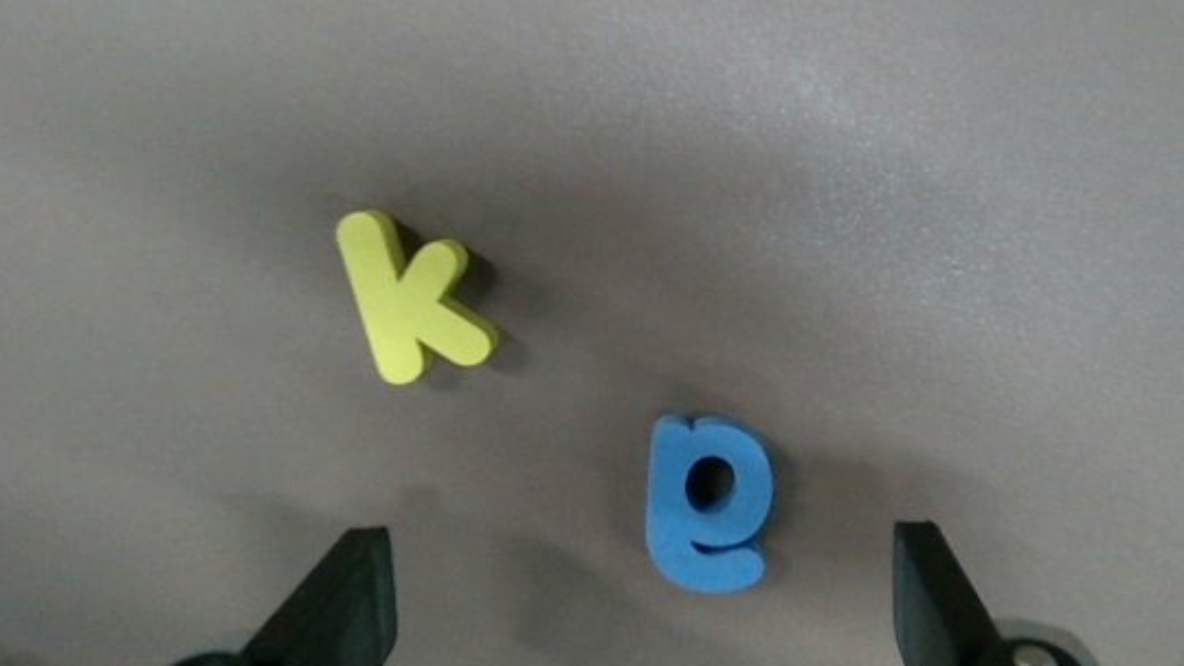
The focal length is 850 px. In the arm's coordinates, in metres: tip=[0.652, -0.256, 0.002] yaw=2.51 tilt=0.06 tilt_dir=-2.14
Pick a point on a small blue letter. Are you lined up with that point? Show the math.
Small blue letter: pixel (708, 502)
Going straight down, the gripper lands at: (645, 537)
Offset right in the picture: about 0.012 m
Offset up in the picture: about 0.005 m
Picture right, in the arm's axes = (cos(yaw), sin(yaw)) = (cos(2.51), sin(2.51)) = (-0.807, 0.590)
Picture up, in the arm's axes = (-sin(yaw), cos(yaw)) = (-0.590, -0.807)
Move = offset right * picture right + offset up * picture up = 0.012 * (-0.807, 0.590) + 0.005 * (-0.590, -0.807) = (-0.013, 0.003) m
Target = tip + move = (0.652, -0.256) + (-0.013, 0.003) = (0.639, -0.253) m
Distance to move = sqrt((-0.013)^2 + 0.003^2) = 0.013 m
Lined up (within 0.02 m)? 0.013 < 0.02, so yes
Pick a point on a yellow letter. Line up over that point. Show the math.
Yellow letter: pixel (411, 293)
Going straight down, the gripper lands at: (645, 537)
Offset right in the picture: about -0.043 m
Offset up in the picture: about 0.049 m
Picture right, in the arm's axes = (cos(yaw), sin(yaw)) = (cos(2.51), sin(2.51)) = (-0.807, 0.590)
Picture up, in the arm's axes = (-sin(yaw), cos(yaw)) = (-0.590, -0.807)
Move = offset right * picture right + offset up * picture up = -0.043 * (-0.807, 0.590) + 0.049 * (-0.590, -0.807) = (0.006, -0.065) m
Target = tip + move = (0.652, -0.256) + (0.006, -0.065) = (0.658, -0.321) m
Distance to move = sqrt(0.006^2 + (-0.065)^2) = 0.065 m
Lined up before the move (within 0.02 m)? 0.065 >= 0.02, so no
